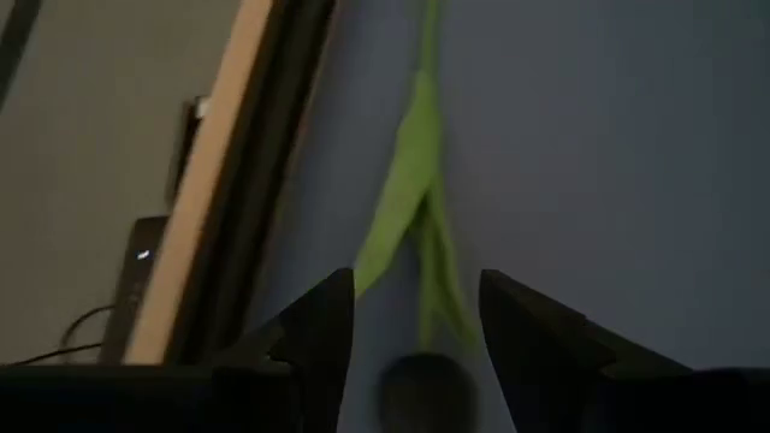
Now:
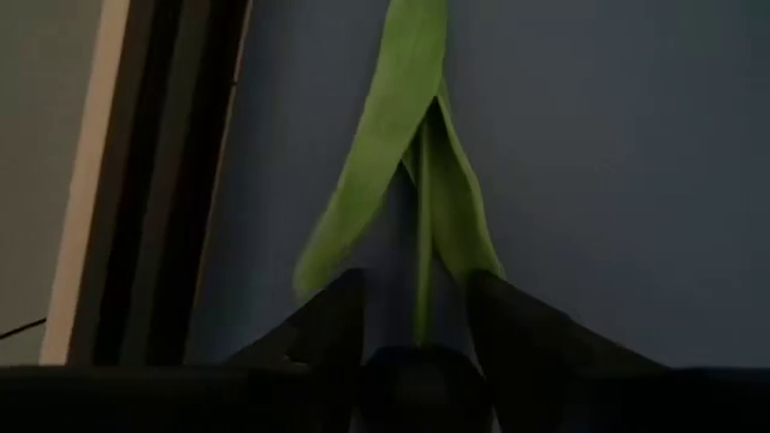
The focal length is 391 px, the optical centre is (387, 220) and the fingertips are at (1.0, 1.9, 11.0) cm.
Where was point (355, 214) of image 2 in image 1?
[375, 264]
